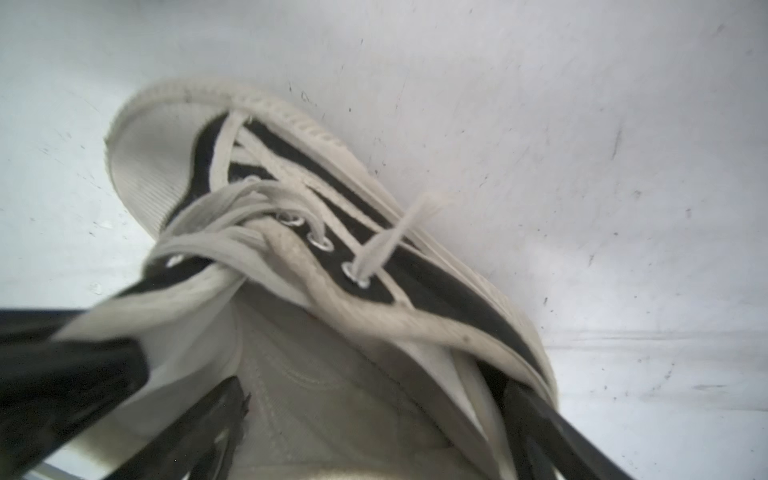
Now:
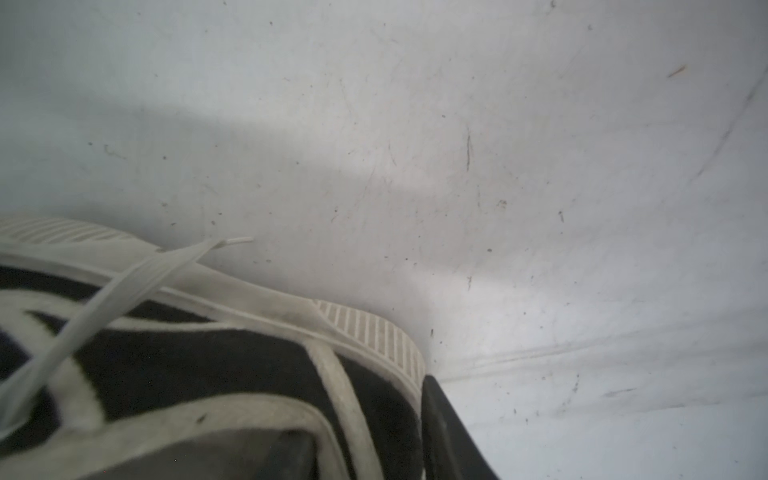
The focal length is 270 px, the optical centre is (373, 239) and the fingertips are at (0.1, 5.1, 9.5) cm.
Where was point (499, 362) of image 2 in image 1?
[601, 339]
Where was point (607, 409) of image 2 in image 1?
[694, 401]
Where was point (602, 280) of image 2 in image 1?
[715, 278]
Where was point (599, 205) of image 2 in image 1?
[726, 208]
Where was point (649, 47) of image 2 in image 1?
out of view
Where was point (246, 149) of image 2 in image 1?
[421, 112]
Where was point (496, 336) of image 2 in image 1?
[604, 314]
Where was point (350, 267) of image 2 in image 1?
[486, 230]
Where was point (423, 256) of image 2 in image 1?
[554, 230]
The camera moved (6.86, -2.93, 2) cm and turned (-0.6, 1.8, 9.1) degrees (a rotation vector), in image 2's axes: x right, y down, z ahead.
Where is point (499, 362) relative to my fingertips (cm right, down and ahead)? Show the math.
Match in image 1: (601, 339)
Lens distortion: small
Corrected for the turn = (601, 339) rotated by (0.6, -1.8, -9.1) degrees = (598, 298)
Shift in x = 598 - 499 = 99 px
Pixels from centre = 598 - 373 = 225 px
Depth = (focal length * move right - pixels from centre * move ahead) / shift = (270 * 6.86 - 225 * 2) / 99 = (1852.2 - 450) / 99 = 1402.2 / 99 = 14.2 cm
Right of the camera ~ 6.6 cm
Down from the camera ~ 6.0 cm
From the fingertips = (right, down, depth) - fingertips = (6.6, 6.0, 14.2) - (0.1, 5.1, 9.5) = (6.5, 0.9, 4.7) cm
Between the fingers? no
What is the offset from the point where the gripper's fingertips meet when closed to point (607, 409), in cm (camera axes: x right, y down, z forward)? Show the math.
Match in image 1: (694, 401)
Lens distortion: small
Corrected for the turn = (694, 401) rotated by (0.6, -1.8, -9.1) degrees = (693, 342)
Shift in x = 693 - 607 = 86 px
Pixels from centre = 693 - 373 = 320 px
Depth = (focal length * move right - pixels from centre * move ahead) / shift = (270 * 6.86 - 320 * 2) / 86 = (1852.2 - 640) / 86 = 1212.2 / 86 = 14.1 cm
Right of the camera ~ 12.3 cm
Down from the camera ~ 8.3 cm
From the fingertips = (right, down, depth) - fingertips = (12.3, 8.3, 14.1) - (0.1, 5.1, 9.5) = (12.2, 3.2, 4.6) cm
Between the fingers? no
